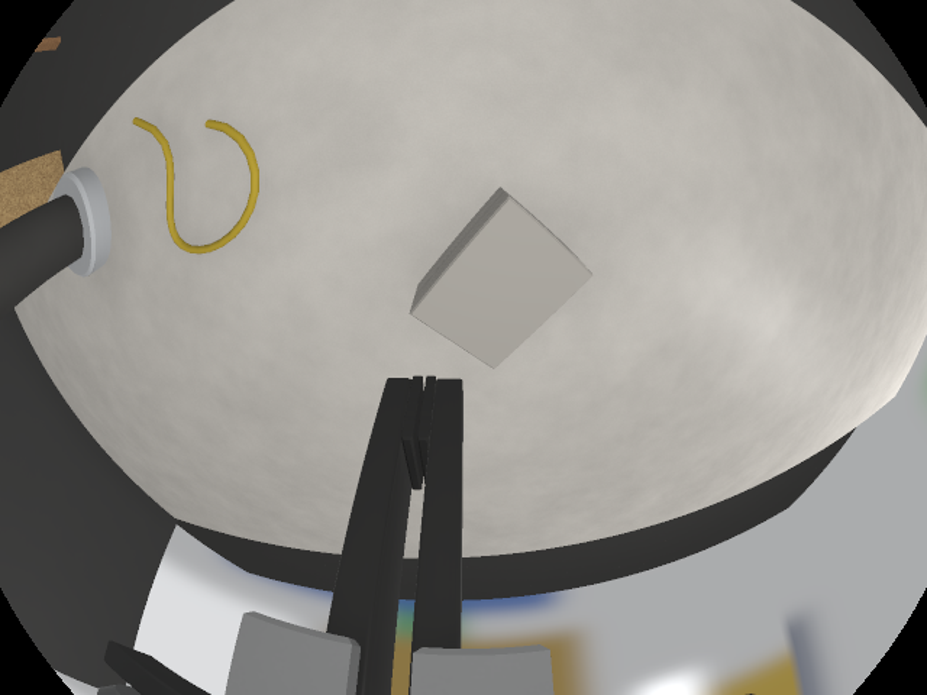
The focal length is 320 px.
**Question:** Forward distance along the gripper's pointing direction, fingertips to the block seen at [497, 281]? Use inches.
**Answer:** 2.4 inches

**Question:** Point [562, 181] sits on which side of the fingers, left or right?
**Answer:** right

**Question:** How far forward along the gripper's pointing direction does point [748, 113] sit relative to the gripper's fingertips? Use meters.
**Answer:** 0.093 meters

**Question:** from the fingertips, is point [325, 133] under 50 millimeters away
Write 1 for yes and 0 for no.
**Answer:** 0

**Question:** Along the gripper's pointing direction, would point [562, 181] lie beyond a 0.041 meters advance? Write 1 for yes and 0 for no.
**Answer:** 1

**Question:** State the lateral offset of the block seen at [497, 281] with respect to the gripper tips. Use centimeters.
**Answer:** right: 2.3 centimeters

